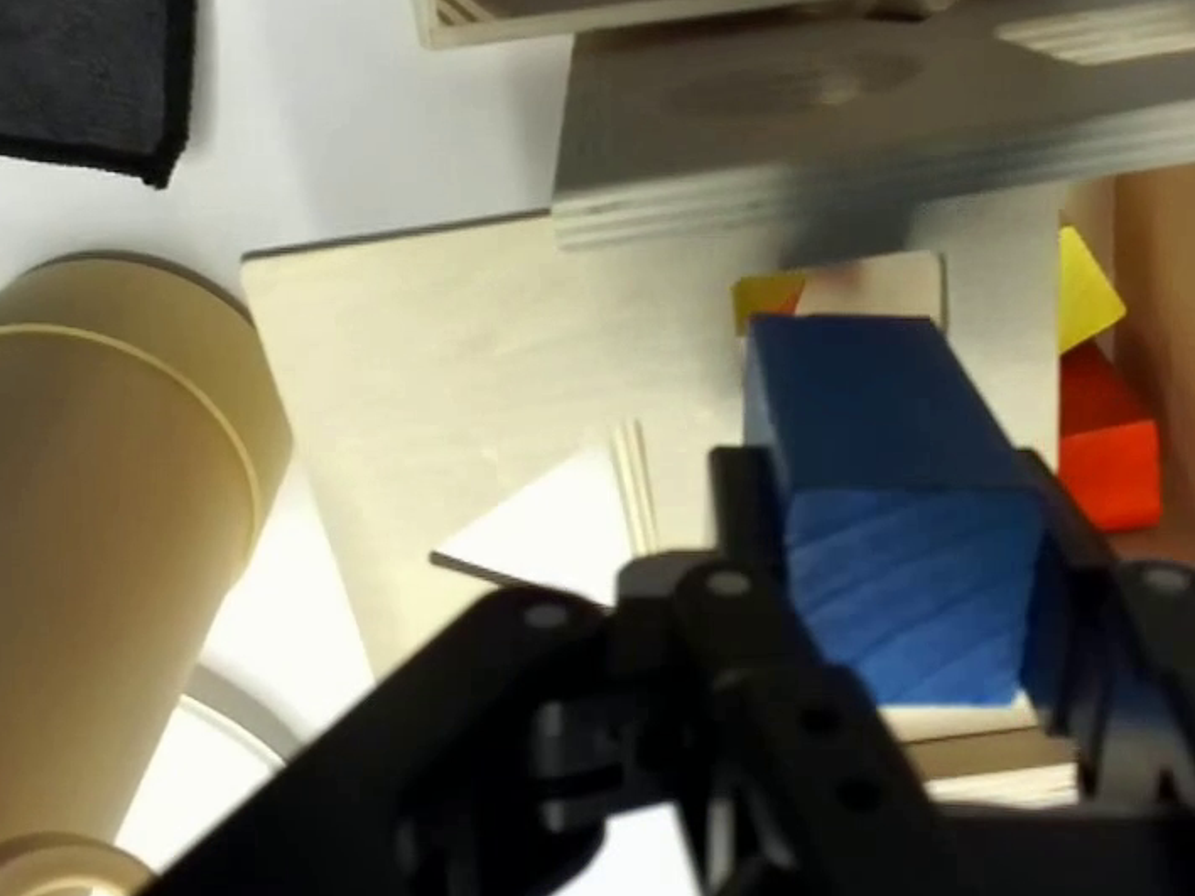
To fit around the blue rectangular block @ (x=913, y=525), the fingers should spread 0.030m.
As the crow flies, the blue rectangular block @ (x=913, y=525) to the yellow block @ (x=1094, y=306) is 0.178m.
